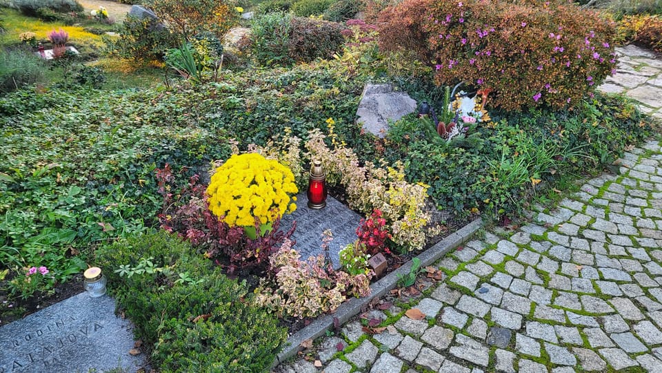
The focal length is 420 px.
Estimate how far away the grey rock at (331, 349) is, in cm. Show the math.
Opposite edges: (319, 358), (344, 340)
Real size ≈ 23.9 cm
Size in pixels = √((344 − 319)² + (358 − 340)²) = 31 px
Depth = focal length × real size / size in pixels = 420 × 23.9 / 31 = 323.8 cm
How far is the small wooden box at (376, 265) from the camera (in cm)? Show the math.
Opposite edges: (372, 256), (382, 275)
Real size ≈ 19.4 cm
Size in pixels = √((382 − 372)² + (275 − 256)²) = 21 px
Depth = focal length × real size / size in pixels = 420 × 19.4 / 21 = 388.0 cm
